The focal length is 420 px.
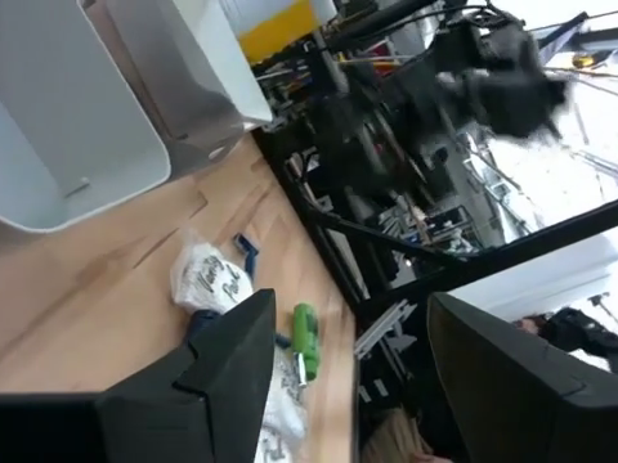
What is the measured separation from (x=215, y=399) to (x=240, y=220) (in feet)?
1.379

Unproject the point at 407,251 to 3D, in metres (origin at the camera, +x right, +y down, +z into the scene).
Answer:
(0.181, 0.037, 0.766)

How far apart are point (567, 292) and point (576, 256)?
10.44 inches

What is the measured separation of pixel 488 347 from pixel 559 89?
0.384 metres

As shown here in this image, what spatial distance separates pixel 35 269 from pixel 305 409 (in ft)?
0.923

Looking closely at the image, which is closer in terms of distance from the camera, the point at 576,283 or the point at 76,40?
the point at 76,40

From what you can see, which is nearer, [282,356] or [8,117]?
[8,117]

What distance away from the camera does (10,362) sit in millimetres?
200

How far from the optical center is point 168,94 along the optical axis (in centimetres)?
42.5

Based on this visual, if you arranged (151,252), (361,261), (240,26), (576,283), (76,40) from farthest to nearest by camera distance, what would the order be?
(576,283) > (361,261) > (240,26) > (151,252) > (76,40)

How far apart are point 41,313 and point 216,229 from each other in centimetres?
20.4

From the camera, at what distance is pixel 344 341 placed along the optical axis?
2.122 ft

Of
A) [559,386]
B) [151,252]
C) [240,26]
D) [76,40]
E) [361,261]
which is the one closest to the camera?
[559,386]

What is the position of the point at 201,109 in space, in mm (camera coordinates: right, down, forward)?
(-110, -124, 427)

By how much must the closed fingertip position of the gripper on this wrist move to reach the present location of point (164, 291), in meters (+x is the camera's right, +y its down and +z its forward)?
(-0.120, 0.025, 0.204)

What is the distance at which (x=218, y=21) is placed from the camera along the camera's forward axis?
473 millimetres

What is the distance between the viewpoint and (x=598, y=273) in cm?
283.8

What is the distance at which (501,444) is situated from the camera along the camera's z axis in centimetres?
7.2

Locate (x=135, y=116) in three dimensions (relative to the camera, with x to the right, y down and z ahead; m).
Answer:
(-0.111, -0.074, 0.269)

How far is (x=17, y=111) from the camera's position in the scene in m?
0.266

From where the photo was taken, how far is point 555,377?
0.203 ft

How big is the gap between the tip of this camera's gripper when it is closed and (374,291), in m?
0.731

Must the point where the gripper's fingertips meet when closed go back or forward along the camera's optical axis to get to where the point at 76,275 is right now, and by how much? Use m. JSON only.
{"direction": "forward", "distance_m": 0.142}

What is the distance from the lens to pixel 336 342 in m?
0.615

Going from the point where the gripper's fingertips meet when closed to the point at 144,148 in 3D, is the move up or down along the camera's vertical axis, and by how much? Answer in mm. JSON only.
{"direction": "up", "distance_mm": 74}

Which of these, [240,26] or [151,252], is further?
[240,26]

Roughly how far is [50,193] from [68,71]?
3.11 inches
